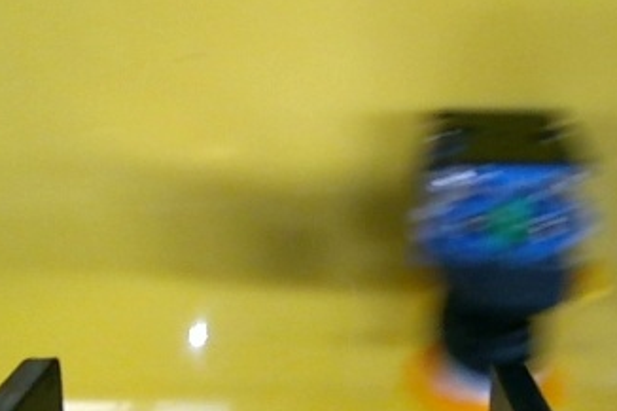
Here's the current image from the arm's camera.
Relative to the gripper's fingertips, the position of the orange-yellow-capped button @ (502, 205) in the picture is higher.
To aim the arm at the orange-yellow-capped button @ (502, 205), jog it 0.05m to the right and 0.04m up.
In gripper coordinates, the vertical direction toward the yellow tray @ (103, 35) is up.
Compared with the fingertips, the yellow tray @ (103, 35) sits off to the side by 0.04m to the left.
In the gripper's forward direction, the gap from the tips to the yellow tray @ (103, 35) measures 0.02m.
